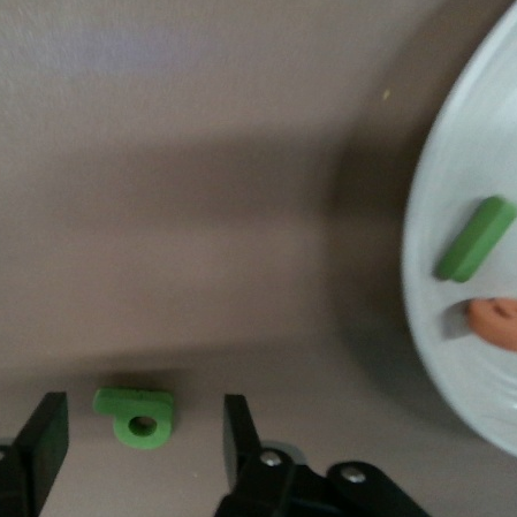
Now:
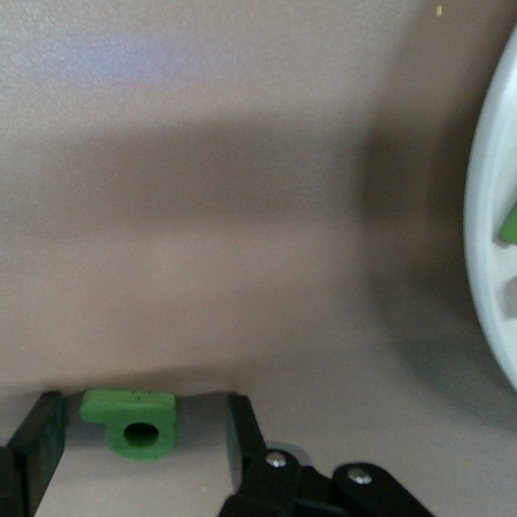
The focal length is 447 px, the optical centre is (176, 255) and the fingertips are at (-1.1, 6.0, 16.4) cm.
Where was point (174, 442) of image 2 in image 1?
[170, 432]
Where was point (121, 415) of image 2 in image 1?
[126, 409]
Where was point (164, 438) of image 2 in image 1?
[161, 429]
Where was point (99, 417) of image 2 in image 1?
[107, 411]
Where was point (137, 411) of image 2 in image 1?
[140, 406]
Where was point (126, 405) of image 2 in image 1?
[130, 402]
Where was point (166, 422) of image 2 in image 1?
[164, 416]
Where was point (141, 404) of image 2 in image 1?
[143, 401]
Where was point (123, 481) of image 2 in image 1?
[126, 465]
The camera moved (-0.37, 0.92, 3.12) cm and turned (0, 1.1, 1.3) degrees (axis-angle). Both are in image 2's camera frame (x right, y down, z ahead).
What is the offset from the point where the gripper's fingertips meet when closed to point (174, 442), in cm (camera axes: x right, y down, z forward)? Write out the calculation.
Same point in image 1: (170, 432)
Lens distortion: small
Corrected for the turn = (170, 432) rotated by (0, -1.1, -1.3) degrees = (165, 432)
Parallax in y = 432 - 442 = -10 px
Pixels from centre = 432 - 255 = 177 px
Depth = (focal length * move down - pixels from centre * move ahead) / parallax = (447 * 0.92 - 177 * 3.12) / (-10) = (411.24 - 552.24) / (-10) = -141 / (-10) = 14.1 cm
Right of the camera = (x - centre x) * depth / focal length = (174 - 176) * 14.1 / 447 = -0.1 cm
Down from the camera = (y - centre y) * depth / focal length = (442 - 255) * 14.1 / 447 = 5.9 cm
From the fingertips = (right, down, depth) - fingertips = (-0.1, 5.9, 14.1) - (-1.1, 6.0, 16.4) = (1.0, -0.1, -2.3) cm
If I closed now, would that point be between the fingertips? yes
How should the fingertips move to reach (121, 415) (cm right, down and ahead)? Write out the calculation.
Same point in image 1: (126, 409)
Lens distortion: small
Corrected for the turn = (126, 409) rotated by (0, -1.1, -1.3) degrees = (121, 411)
Parallax in y = 411 - 415 = -4 px, too small to triangulate
Depth by eye ~ 14.7 cm
Right of the camera = (x - centre x) * depth / focal length = (121 - 176) * 14.7 / 447 = -1.8 cm
Down from the camera = (y - centre y) * depth / focal length = (415 - 255) * 14.7 / 447 = 5.3 cm
From the fingertips = (right, down, depth) - fingertips = (-1.8, 5.3, 14.7) - (-1.1, 6.0, 16.4) = (-0.7, -0.7, -1.7) cm
If I closed now, would that point be between the fingertips? yes
